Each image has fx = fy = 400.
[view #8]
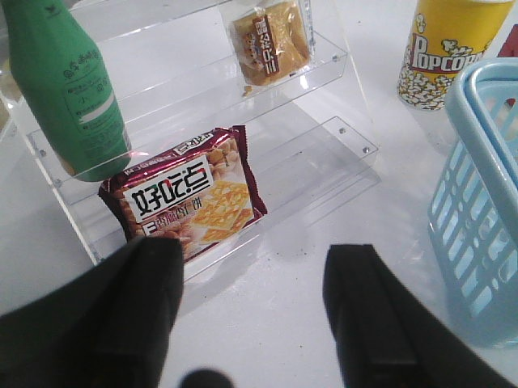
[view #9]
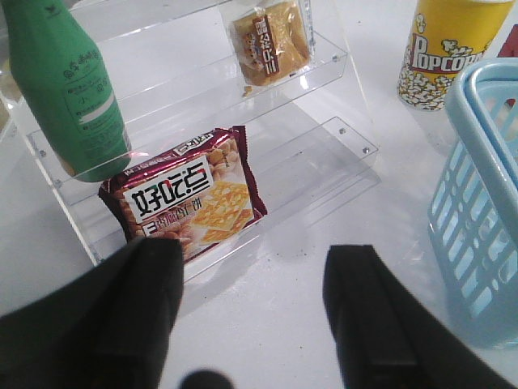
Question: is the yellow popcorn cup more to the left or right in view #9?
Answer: right

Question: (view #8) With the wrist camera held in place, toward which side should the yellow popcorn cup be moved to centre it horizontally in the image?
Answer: left

